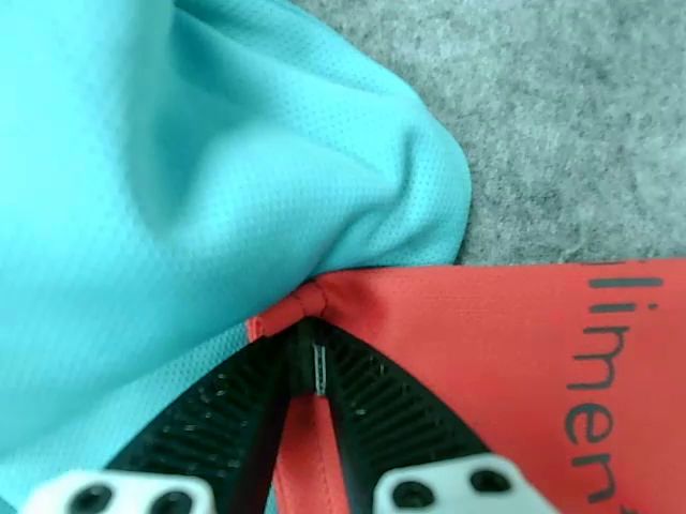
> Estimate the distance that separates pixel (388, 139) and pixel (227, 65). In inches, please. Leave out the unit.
1.7
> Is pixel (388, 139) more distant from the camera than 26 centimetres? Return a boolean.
False
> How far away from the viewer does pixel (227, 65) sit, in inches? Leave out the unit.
4.7
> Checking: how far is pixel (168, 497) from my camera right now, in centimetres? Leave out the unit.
7.5
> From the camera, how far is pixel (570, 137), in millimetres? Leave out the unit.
134
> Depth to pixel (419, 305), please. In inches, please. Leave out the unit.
4.8
